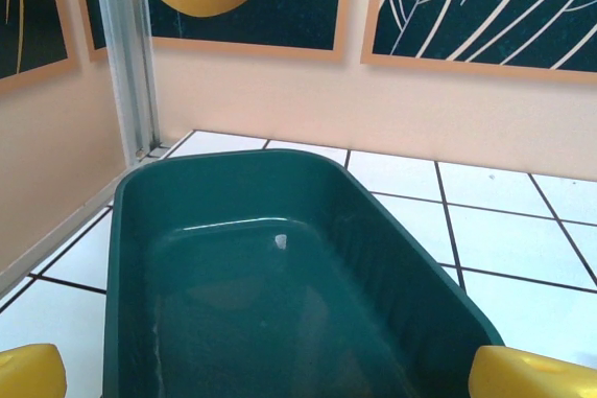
Is the tile at (505, 243) positioned to the left or right of the gripper in this frame? Answer in a sentence.
Answer:
That's right.
How far from the camera would you say the tile at (505, 243) is? Tell me briefly.
Answer:
About 13.6 inches from the camera.
